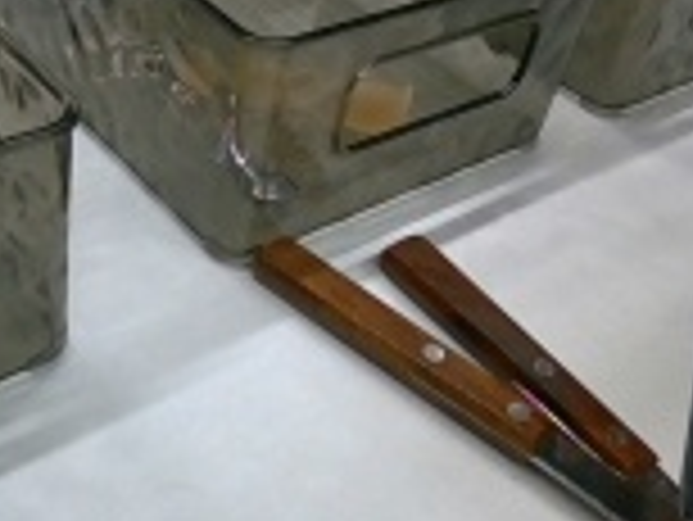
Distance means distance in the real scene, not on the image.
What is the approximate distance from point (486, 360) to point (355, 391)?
1.55 inches

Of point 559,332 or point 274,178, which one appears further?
point 559,332

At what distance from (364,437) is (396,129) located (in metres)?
0.10

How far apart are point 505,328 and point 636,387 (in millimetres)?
43

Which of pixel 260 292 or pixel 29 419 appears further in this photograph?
pixel 260 292

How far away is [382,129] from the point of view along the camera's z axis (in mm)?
324

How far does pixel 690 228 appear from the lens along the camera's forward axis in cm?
35.6

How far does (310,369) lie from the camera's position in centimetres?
27.1

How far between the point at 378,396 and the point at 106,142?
13.0cm

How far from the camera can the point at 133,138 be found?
0.31m

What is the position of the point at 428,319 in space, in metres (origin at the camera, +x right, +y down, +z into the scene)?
(0.023, 0.018, 0.295)

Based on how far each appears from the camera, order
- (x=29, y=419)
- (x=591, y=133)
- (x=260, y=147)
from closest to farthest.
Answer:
(x=29, y=419), (x=260, y=147), (x=591, y=133)

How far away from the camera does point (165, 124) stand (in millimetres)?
291

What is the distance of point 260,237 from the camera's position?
0.967ft

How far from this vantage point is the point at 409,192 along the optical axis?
0.34 meters

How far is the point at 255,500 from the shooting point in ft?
0.77

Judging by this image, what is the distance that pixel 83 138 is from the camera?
1.082 ft

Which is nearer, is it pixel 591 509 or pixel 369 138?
pixel 591 509

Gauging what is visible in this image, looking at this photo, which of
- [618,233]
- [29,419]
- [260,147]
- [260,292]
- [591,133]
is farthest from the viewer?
[591,133]

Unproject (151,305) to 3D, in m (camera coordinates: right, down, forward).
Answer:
(-0.056, 0.013, 0.278)

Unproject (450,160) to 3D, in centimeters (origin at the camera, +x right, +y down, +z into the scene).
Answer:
(3.5, -3.4, 34.2)

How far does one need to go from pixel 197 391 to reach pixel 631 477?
4.45 inches

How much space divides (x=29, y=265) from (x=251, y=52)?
3.03 inches
